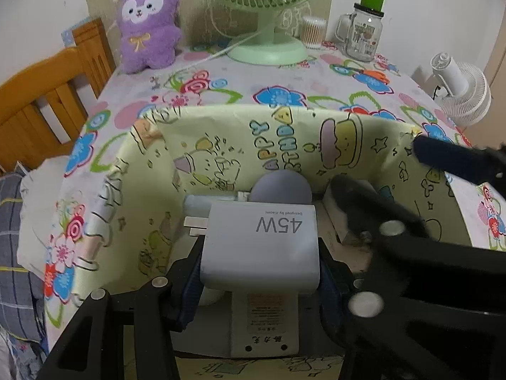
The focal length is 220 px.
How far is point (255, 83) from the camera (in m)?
0.319
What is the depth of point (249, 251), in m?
0.097
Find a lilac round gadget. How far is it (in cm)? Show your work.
Pixel: (282, 186)
Opposite edges: (254, 185), (310, 188)
Apparent size = sqrt((310 - 254)**2 + (188 - 185)**2) = 56 px
Physical size ~ 4.0 cm
Distance = focal length * physical size / apparent size = 220 * 4.0 / 56 = 15.7 cm
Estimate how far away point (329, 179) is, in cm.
16.1
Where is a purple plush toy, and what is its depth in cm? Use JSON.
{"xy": [146, 14], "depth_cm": 27.4}
